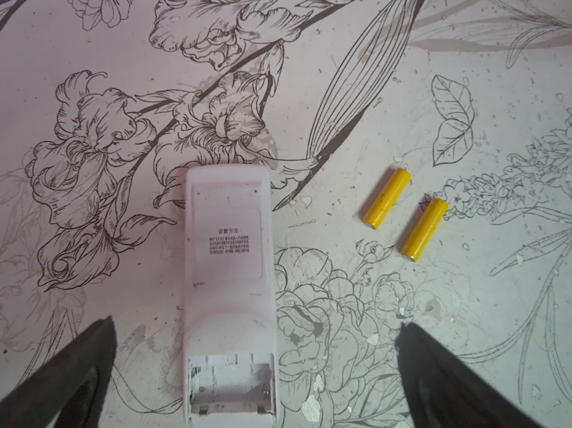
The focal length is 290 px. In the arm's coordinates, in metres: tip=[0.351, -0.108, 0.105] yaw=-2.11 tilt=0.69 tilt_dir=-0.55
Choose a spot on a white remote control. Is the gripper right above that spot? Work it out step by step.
White remote control: at (228, 271)
Going straight down, the gripper lands at: (250, 297)
Offset right in the image ≈ -0.013 m
Offset up in the image ≈ 0.014 m
Image right, in the arm's axes = (cos(yaw), sin(yaw)) = (cos(-2.11), sin(-2.11)) = (-0.513, -0.858)
Image up, in the arm's axes = (-sin(yaw), cos(yaw)) = (0.858, -0.513)
Move = offset right × image right + offset up × image up = -0.013 × (-0.513, -0.858) + 0.014 × (0.858, -0.513) = (0.019, 0.004) m
New position = tip + move = (0.351, -0.108) + (0.019, 0.004) = (0.370, -0.104) m
Length of the move = √(0.019² + 0.004²) = 0.019 m
Lined up (within 0.02 m)? 0.019 < 0.02, so yes
